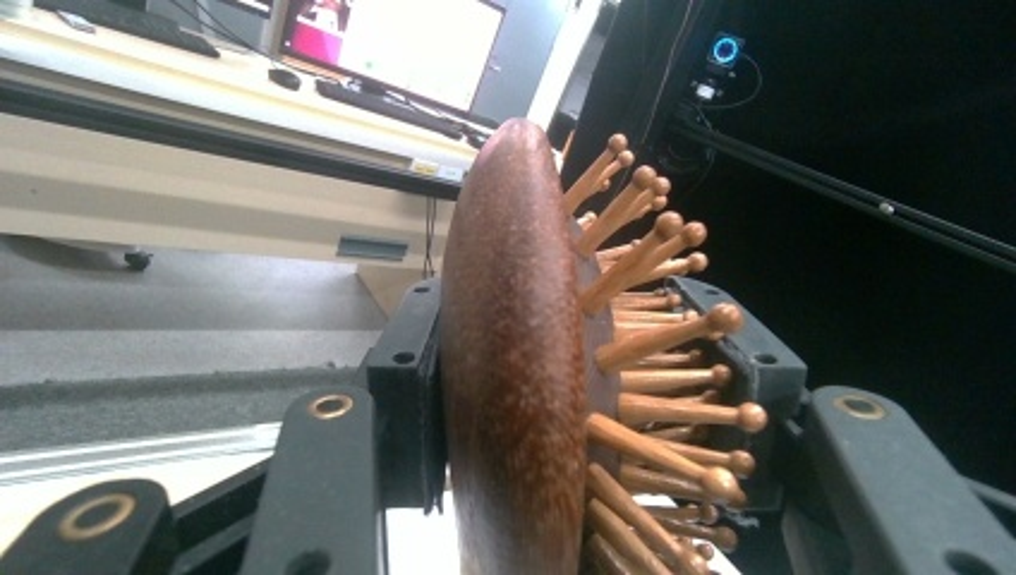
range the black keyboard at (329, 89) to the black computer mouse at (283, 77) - 13 centimetres
